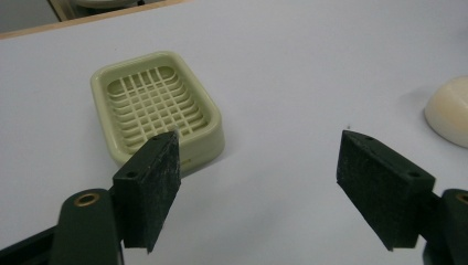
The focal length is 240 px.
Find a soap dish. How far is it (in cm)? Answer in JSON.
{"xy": [155, 107], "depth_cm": 21.1}
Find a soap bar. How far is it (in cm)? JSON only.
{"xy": [449, 110], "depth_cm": 20.0}
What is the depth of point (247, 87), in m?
0.255
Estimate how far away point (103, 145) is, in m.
0.206
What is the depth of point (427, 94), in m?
0.252
